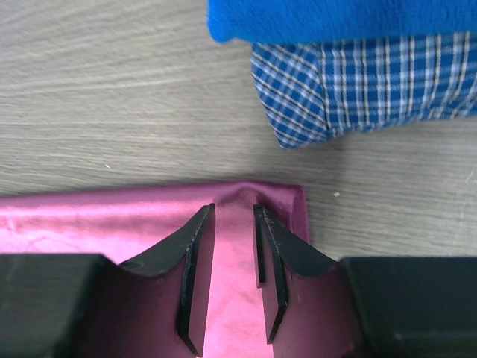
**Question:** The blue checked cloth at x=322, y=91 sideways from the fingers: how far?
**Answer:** Right 3.4 centimetres

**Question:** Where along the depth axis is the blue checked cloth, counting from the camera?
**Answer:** Around 10.8 centimetres

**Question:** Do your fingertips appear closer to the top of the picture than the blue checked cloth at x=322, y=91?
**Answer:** No

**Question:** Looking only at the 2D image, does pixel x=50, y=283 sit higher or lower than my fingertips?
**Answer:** Lower

